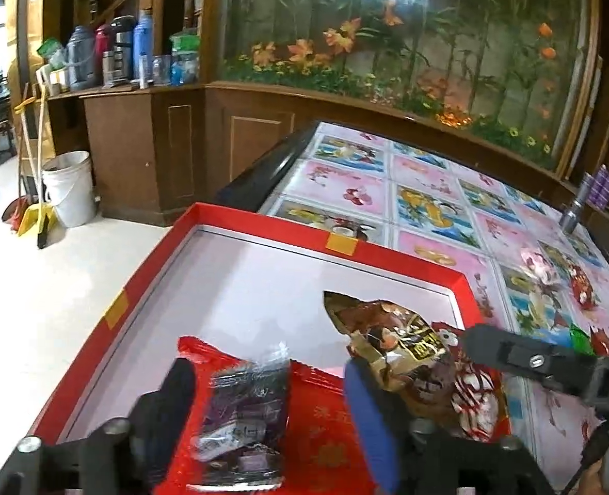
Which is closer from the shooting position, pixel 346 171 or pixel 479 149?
pixel 346 171

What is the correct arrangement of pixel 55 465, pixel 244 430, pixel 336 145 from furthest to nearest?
1. pixel 336 145
2. pixel 244 430
3. pixel 55 465

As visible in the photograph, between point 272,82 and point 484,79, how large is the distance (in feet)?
3.228

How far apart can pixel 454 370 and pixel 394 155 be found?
52.7 cm

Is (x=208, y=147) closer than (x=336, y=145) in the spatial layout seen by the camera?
No

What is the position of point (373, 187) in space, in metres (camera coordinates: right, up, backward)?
(0.104, 0.091, -0.466)

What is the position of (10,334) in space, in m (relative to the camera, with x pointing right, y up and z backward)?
(-1.172, -0.318, -0.830)

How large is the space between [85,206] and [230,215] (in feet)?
5.394

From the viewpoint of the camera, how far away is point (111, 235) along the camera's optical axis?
1.431 meters

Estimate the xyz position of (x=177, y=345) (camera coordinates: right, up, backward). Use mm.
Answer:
(-70, -54, -161)

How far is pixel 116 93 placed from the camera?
113.4 centimetres

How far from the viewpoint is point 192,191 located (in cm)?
154.0

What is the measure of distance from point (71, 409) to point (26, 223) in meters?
1.949

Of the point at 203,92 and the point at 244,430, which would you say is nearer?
the point at 244,430

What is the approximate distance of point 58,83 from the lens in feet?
3.721

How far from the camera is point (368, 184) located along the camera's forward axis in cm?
47.2

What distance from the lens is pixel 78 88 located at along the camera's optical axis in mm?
1164

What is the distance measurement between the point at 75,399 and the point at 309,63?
4.636 ft

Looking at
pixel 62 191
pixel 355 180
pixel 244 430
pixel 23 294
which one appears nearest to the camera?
pixel 244 430

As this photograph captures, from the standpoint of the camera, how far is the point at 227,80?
4.232ft

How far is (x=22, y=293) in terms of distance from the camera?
39.80 inches

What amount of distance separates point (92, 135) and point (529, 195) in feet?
5.890

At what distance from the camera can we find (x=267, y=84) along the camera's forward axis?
1.270 m
